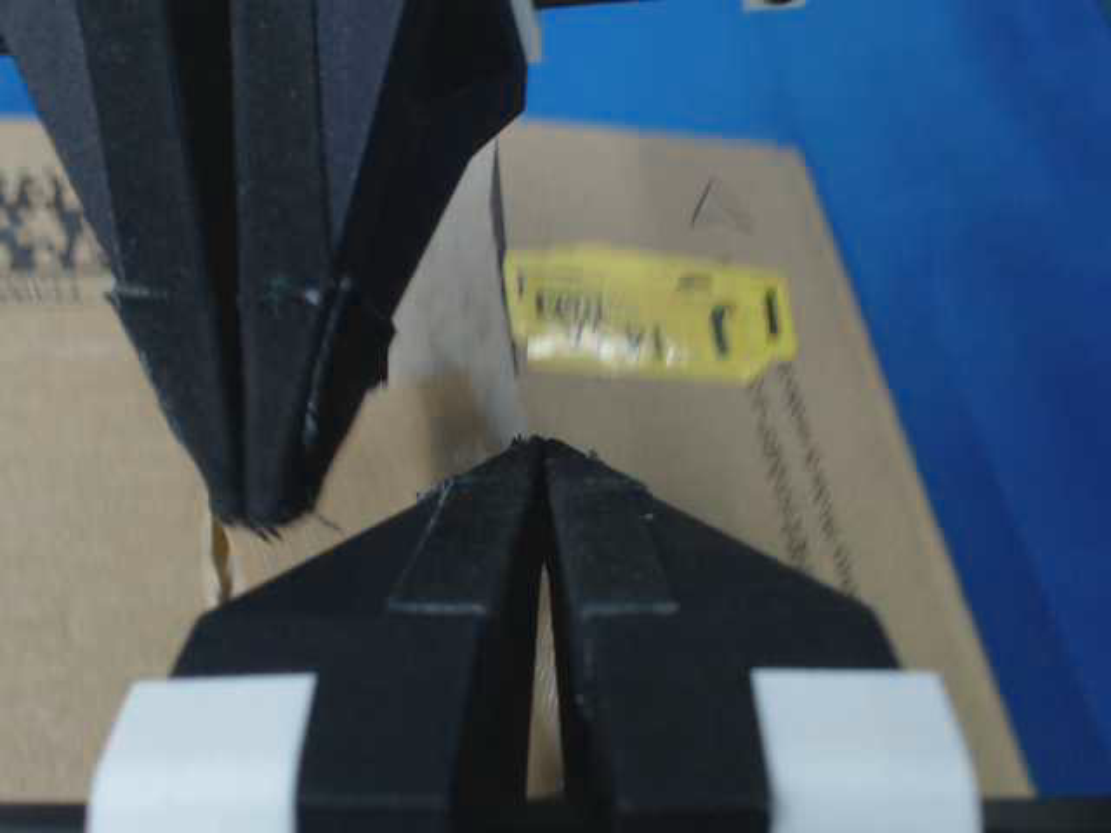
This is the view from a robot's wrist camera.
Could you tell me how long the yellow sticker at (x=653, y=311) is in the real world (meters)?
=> 0.060
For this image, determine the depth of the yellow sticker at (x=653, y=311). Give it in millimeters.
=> 231
